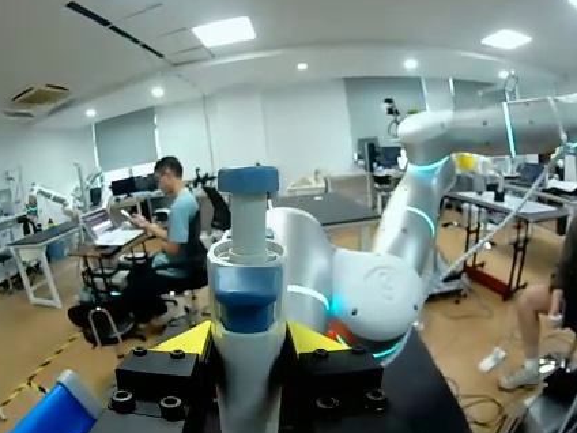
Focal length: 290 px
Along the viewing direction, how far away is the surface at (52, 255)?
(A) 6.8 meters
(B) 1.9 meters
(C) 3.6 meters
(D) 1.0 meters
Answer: C
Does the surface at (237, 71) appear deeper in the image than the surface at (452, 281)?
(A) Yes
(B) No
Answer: A
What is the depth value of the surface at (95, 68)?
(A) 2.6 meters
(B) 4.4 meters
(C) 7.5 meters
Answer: A
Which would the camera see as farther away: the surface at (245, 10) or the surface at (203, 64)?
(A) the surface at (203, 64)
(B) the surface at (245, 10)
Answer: A
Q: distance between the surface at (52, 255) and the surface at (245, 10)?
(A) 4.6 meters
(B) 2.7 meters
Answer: A
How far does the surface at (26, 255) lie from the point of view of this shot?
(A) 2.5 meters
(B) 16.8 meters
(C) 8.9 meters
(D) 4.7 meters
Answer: A
